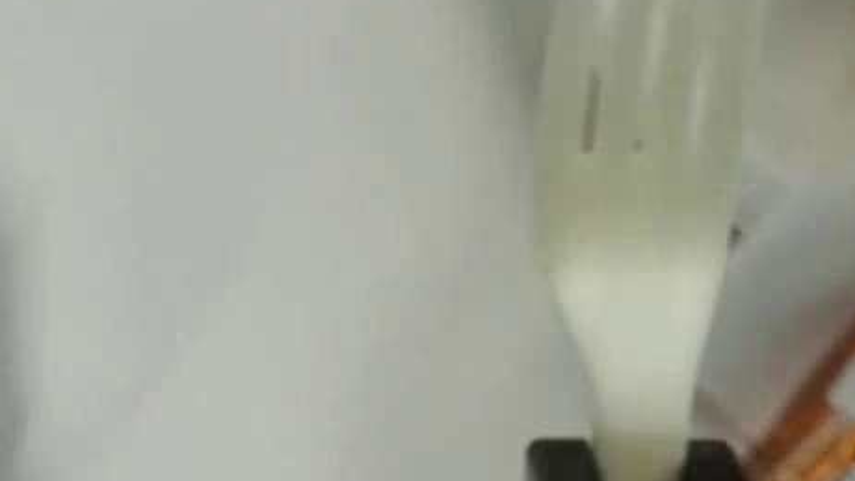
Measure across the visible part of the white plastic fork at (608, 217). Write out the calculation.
True span ~ 2.4 cm
Edge pixels: (535, 206), (732, 236)
Span in pixels = sqrt((732 - 535)**2 + (236 - 206)**2) = 199 px
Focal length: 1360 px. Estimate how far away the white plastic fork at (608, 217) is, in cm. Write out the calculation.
Distance = focal length * true span / span in pixels = 1360 * 2.4 / 199 = 16.4 cm
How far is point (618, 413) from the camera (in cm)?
16.5
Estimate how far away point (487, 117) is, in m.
0.253
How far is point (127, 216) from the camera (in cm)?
23.3
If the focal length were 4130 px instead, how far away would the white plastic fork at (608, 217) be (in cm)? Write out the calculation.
Distance = focal length * true span / span in pixels = 4130 * 2.4 / 199 = 49.8 cm
